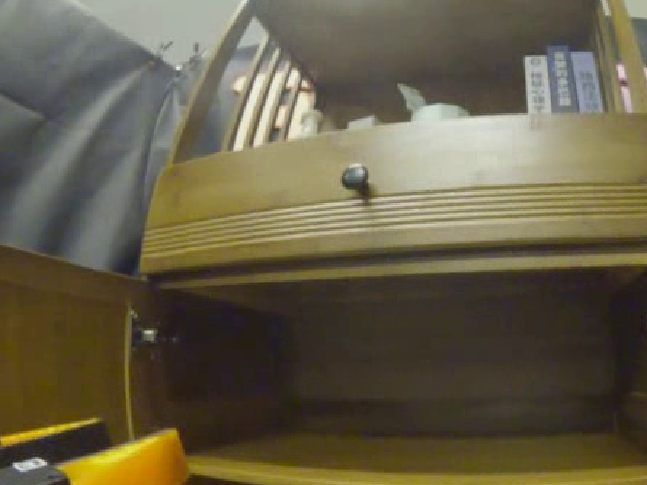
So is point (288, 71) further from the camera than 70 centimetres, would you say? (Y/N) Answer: Y.
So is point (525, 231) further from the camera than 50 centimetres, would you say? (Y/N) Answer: N.
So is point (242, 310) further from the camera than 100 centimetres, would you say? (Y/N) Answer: N.
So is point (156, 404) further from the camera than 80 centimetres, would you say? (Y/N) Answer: N.
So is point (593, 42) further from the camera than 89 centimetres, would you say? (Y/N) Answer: N.
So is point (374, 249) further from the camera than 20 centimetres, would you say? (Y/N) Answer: Y.
